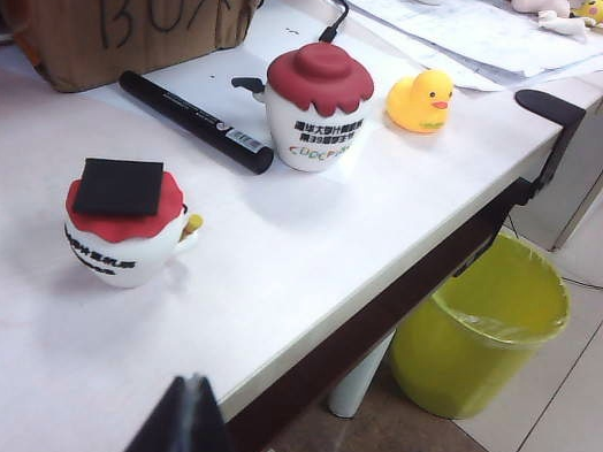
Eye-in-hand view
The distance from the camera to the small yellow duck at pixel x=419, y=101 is 37.2 centimeters.
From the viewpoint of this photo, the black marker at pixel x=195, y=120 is 34.9 centimeters away.
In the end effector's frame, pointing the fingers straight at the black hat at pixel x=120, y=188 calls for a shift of 4.6 centimeters left and 3.1 centimeters down.
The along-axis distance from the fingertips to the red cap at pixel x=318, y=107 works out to 20.9 centimeters.
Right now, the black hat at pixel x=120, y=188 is 14.3 centimeters from the gripper tips.
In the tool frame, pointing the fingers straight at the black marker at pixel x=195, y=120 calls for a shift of 2.6 centimeters left and 5.2 centimeters down.
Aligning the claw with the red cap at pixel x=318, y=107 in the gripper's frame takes 4.8 centimeters right and 2.3 centimeters down.
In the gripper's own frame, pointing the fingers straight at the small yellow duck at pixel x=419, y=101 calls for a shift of 13.1 centimeters right and 4.9 centimeters down.
